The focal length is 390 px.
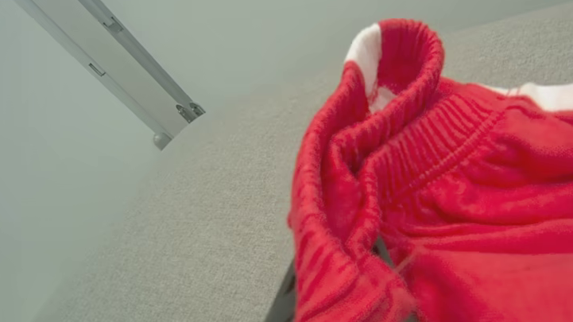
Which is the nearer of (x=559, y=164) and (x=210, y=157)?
(x=559, y=164)

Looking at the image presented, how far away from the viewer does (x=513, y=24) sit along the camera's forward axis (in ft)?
0.95

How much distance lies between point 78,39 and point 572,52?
3.049 feet

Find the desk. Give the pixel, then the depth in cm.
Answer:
[121, 298], 34.0 cm

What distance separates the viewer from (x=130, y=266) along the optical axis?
1.210 ft

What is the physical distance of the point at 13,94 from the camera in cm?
79.9

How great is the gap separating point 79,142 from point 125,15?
11.59 inches

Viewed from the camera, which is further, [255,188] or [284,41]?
[284,41]

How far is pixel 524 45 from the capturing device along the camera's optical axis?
0.848 ft

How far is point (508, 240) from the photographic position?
12.1 centimetres

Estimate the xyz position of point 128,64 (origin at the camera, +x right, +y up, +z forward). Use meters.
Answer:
(-0.360, 0.219, 0.964)

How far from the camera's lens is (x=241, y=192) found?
0.33 m

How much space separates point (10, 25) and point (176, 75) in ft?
1.07

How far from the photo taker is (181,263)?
0.32 meters

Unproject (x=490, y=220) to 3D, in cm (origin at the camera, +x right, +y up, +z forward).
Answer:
(7.1, -2.1, 13.0)

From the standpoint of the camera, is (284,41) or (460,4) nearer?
(460,4)

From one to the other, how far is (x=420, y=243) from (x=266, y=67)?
2.484ft

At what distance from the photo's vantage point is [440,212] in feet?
0.45
